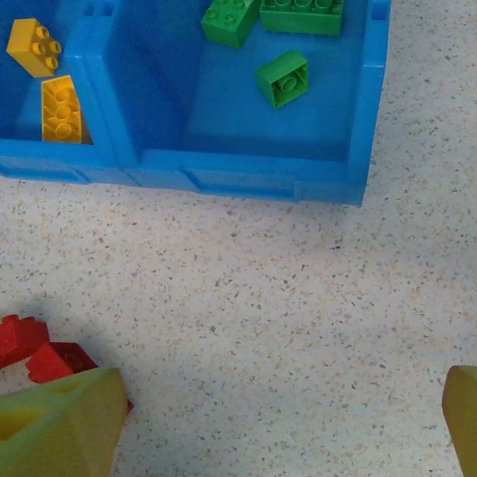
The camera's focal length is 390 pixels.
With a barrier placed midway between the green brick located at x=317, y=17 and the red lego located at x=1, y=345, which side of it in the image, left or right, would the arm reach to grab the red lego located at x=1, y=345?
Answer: Left.
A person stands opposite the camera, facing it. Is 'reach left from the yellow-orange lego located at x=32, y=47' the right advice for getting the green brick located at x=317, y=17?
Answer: Yes.
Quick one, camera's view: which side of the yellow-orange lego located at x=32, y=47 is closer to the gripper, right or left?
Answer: Right.
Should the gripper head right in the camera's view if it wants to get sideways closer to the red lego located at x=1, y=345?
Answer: No.
